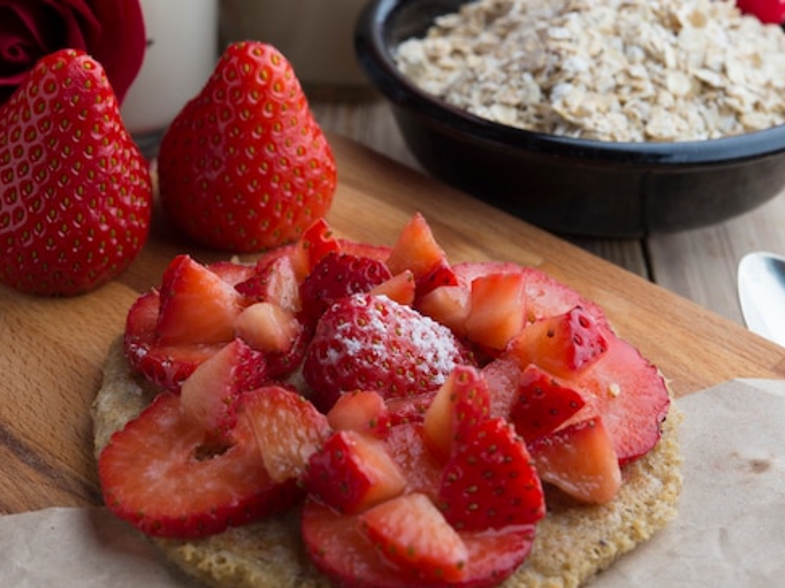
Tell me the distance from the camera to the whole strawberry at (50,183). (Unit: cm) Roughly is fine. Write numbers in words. Thirty-three centimetres.
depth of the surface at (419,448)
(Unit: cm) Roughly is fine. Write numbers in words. Twenty-eight centimetres.
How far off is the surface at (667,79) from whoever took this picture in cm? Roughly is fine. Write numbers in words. Thirty-eight centimetres.
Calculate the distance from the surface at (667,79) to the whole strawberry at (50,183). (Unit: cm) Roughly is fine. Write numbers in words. Thirteen centimetres.
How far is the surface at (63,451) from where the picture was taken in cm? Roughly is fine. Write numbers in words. Thirty-one centimetres.
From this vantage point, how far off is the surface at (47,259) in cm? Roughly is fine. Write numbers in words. Thirty-four centimetres.
